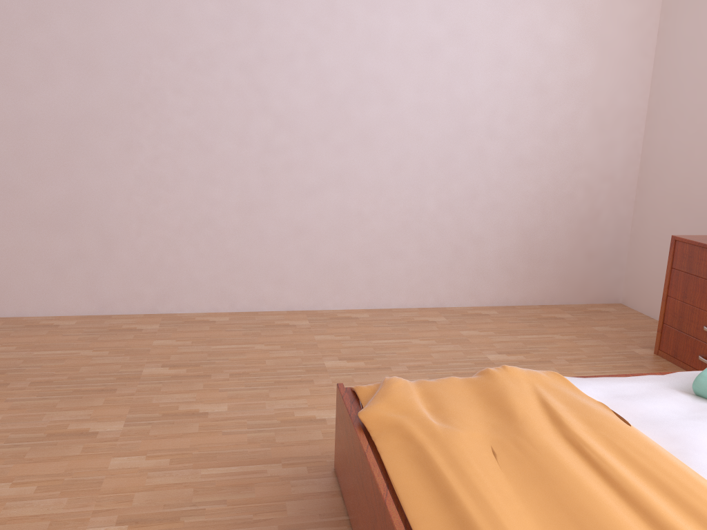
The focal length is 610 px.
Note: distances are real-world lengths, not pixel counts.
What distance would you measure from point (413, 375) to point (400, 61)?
1.79 meters

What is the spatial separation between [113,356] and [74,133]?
4.02 feet

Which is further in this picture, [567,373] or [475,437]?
[567,373]

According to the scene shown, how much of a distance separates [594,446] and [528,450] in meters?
0.17

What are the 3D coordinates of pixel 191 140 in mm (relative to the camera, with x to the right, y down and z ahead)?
(-884, -680, 3342)

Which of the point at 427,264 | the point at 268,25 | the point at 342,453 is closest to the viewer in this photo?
the point at 342,453

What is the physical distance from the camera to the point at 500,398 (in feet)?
5.79

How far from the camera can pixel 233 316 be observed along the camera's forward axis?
3521 mm

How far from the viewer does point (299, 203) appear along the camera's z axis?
3.53 metres

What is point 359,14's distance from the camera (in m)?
3.36

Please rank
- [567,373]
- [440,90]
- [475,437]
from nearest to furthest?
[475,437] → [567,373] → [440,90]

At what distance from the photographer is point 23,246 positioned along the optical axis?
3.30m

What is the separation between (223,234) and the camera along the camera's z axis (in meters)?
3.49

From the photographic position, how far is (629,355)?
123 inches

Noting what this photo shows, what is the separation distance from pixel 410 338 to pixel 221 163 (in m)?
1.42

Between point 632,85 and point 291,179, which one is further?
point 632,85

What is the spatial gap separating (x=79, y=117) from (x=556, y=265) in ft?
9.63

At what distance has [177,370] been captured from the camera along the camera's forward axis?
2733 mm

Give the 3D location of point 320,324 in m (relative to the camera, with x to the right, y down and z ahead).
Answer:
(-0.19, 0.33, 3.44)

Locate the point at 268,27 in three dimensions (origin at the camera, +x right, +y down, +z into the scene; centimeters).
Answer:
(-45, -127, 329)

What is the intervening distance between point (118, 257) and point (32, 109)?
87 centimetres

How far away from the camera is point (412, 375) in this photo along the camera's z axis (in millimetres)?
2766

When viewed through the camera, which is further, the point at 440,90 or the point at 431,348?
the point at 440,90
